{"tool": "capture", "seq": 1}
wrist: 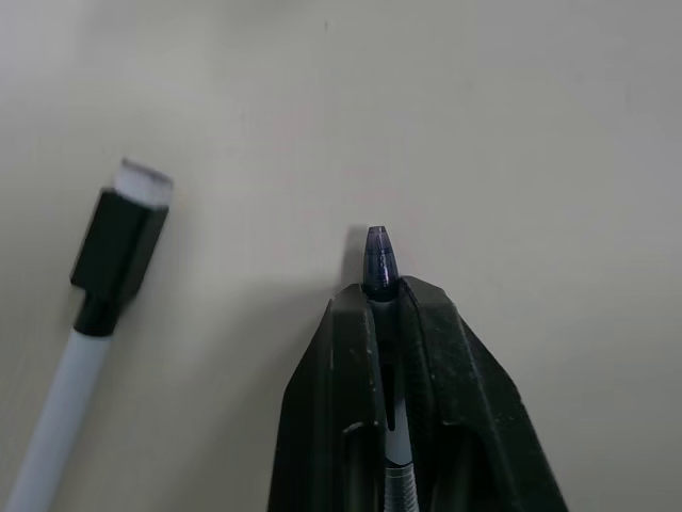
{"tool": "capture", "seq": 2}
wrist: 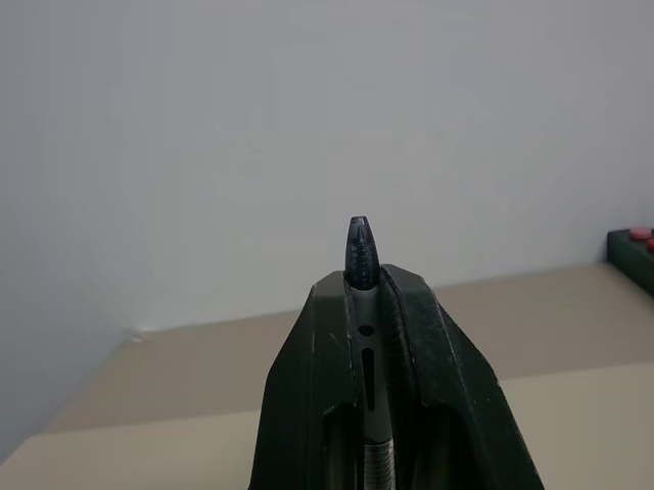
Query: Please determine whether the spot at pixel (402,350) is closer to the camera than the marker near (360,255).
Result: Yes.
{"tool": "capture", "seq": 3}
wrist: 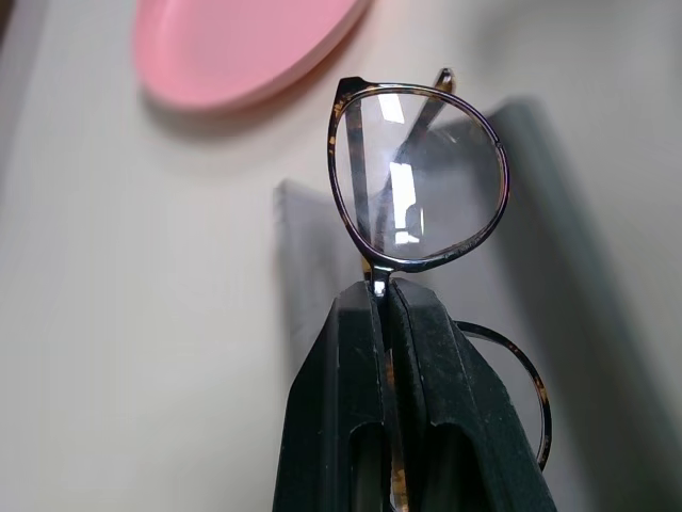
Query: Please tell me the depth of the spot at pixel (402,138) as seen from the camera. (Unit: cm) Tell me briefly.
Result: About 13 cm.
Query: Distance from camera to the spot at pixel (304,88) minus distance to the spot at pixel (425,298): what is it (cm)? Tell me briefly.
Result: It's 16 cm farther away.
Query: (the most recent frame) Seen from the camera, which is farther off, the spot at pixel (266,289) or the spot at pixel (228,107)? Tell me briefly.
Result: That's the spot at pixel (228,107).
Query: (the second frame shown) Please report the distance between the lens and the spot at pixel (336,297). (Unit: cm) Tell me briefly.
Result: It's 8 cm away.
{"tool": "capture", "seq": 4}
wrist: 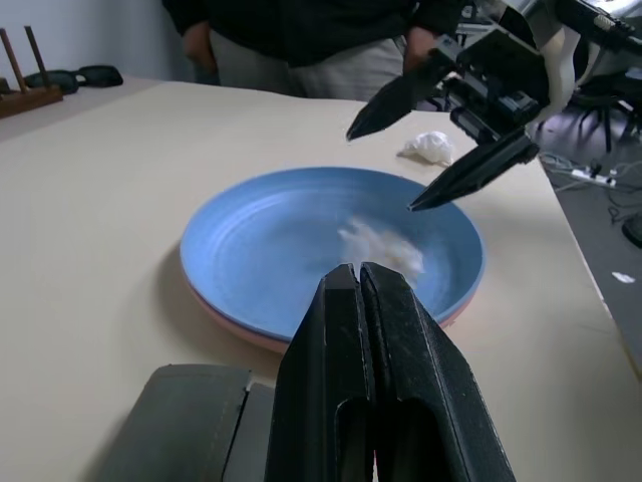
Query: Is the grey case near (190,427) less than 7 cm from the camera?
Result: No.
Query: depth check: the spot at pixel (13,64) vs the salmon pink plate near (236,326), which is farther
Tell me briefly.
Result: The spot at pixel (13,64) is further.
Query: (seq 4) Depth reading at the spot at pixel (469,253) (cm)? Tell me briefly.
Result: It's roughly 25 cm from the lens.
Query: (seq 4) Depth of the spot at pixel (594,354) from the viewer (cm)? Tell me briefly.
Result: Depth: 23 cm.
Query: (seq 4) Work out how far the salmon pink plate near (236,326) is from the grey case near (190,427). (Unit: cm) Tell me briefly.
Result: Estimated: 6 cm.
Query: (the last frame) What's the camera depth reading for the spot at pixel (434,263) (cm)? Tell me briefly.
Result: It's 27 cm away.
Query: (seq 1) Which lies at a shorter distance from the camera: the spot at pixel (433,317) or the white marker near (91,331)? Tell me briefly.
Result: The spot at pixel (433,317).
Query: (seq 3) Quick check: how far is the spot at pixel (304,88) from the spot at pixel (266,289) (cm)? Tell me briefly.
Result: roughly 12 cm
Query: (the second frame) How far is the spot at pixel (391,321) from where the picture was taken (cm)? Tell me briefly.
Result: Around 7 cm.
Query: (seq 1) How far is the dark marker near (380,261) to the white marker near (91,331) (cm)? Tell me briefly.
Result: Around 7 cm, point to point.
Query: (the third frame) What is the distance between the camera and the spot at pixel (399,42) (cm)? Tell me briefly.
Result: That's 22 cm.
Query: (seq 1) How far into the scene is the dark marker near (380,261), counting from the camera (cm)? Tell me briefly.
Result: The depth is 9 cm.
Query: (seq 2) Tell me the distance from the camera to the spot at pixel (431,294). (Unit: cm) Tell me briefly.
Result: Close to 8 cm.
